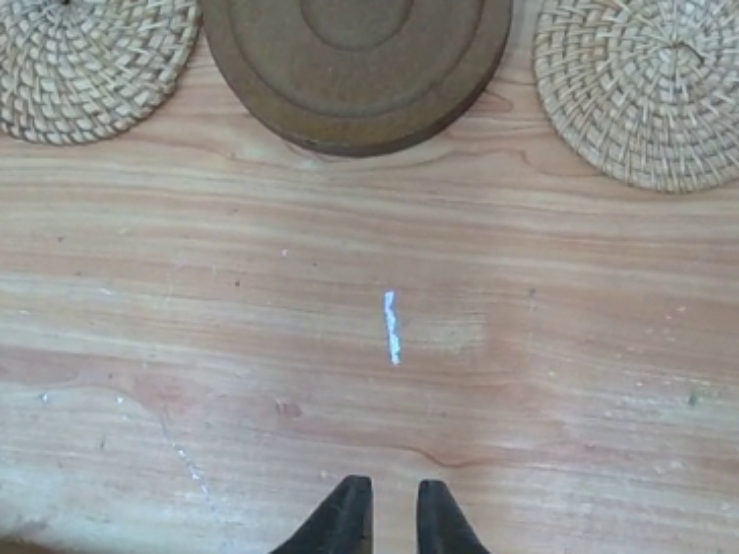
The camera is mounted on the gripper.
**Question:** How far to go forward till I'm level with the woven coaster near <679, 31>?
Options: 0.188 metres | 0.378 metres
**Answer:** 0.188 metres

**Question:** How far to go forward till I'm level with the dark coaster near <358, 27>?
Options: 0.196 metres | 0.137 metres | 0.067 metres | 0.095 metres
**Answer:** 0.196 metres

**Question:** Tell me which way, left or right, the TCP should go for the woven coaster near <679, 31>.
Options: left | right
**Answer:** right

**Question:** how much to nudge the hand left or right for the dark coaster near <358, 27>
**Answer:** left 0.018 metres

